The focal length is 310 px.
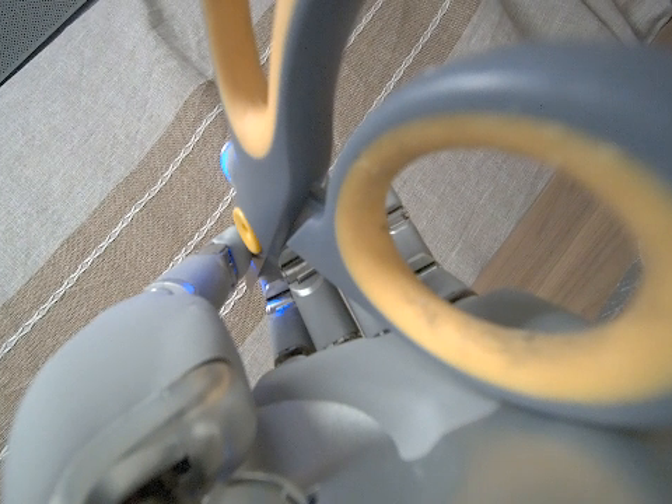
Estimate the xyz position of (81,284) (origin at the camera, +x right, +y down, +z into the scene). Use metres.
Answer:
(-0.405, 0.048, 0.452)

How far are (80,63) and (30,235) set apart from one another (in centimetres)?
30.0

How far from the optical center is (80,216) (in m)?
0.47

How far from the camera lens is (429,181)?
556 millimetres

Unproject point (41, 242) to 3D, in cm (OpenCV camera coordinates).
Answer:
(-47.9, -1.4, 45.6)

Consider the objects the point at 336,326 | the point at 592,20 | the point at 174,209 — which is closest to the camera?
the point at 336,326

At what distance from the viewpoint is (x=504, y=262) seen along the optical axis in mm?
482

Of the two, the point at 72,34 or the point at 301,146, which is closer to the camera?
the point at 301,146

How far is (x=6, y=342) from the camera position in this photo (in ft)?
1.38

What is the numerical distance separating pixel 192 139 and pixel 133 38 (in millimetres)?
216

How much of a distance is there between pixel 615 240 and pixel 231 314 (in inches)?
18.07

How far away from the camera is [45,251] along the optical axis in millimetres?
455

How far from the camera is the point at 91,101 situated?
1.682 feet

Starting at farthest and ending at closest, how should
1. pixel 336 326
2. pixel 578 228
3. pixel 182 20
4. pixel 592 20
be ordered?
1. pixel 592 20
2. pixel 182 20
3. pixel 578 228
4. pixel 336 326

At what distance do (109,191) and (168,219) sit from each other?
112 mm

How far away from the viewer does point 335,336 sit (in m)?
0.10

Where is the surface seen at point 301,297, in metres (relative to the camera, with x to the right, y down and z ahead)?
(-0.013, 0.016, 0.115)

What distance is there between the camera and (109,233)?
0.47 metres

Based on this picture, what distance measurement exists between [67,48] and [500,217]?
2.679 ft

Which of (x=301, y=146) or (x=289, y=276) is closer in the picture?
(x=301, y=146)

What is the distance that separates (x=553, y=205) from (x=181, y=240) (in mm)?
559

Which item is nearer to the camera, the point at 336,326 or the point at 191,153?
the point at 336,326

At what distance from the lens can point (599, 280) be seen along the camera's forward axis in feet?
0.95
